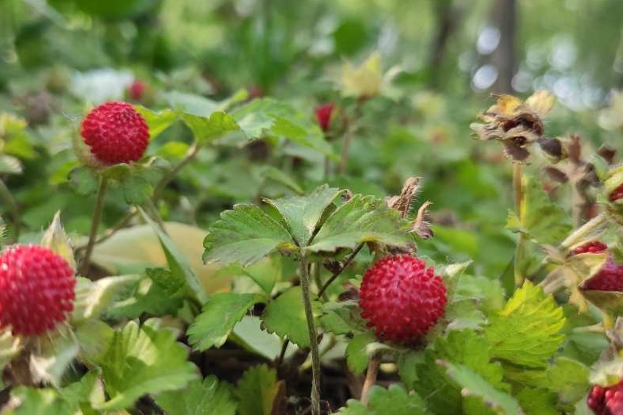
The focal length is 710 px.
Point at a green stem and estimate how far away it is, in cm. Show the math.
Position in the image: (520, 235)
Edges: (517, 162), (518, 287)
Size in pixels = sqrt((518 - 517)**2 + (287 - 162)**2) = 125 px
Actual size ~ 2.2 cm
Depth = focal length * actual size / size in pixels = 710 * 2.2 / 125 = 12.5 cm
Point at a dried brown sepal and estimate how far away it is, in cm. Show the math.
Position in the image: (515, 123)
Edges: (478, 139), (553, 103)
Size in pixels = sqrt((553 - 478)**2 + (139 - 103)**2) = 83 px
Actual size ~ 1.4 cm
Depth = focal length * actual size / size in pixels = 710 * 1.4 / 83 = 12.0 cm
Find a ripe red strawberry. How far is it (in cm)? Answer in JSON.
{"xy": [28, 290], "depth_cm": 8.7}
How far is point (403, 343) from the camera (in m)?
0.098
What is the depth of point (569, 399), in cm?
9.3
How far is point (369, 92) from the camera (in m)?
0.160
